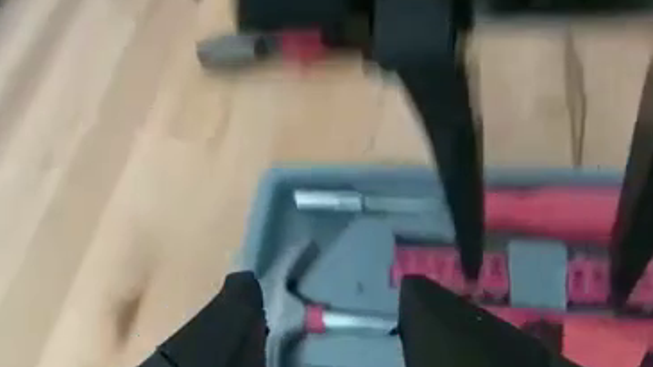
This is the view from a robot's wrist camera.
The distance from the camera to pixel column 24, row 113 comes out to 386 millimeters.
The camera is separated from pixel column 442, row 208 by 278 millimeters.
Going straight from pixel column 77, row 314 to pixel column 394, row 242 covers 172 millimeters.
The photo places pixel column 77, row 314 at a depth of 299 millimeters.
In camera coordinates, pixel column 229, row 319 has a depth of 82 millimeters.
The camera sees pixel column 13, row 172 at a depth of 361 millimeters.
